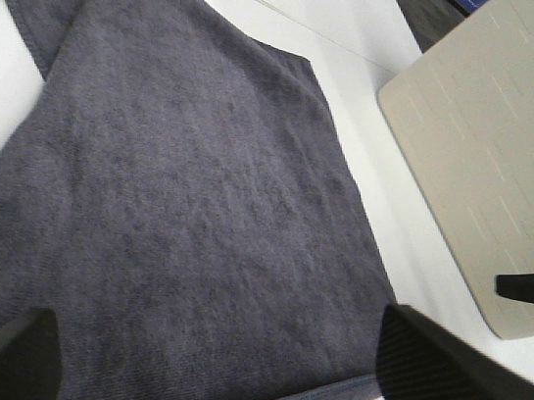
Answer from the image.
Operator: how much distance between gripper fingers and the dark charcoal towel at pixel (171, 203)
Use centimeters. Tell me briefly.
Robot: About 17.2 cm straight-line.
